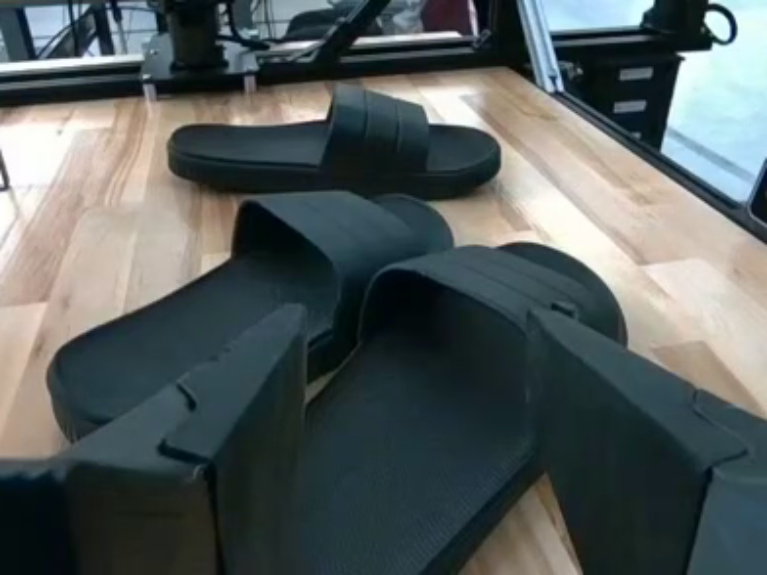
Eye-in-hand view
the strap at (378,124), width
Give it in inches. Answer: 2.9 inches
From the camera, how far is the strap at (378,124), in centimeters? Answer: About 48.2 centimeters.
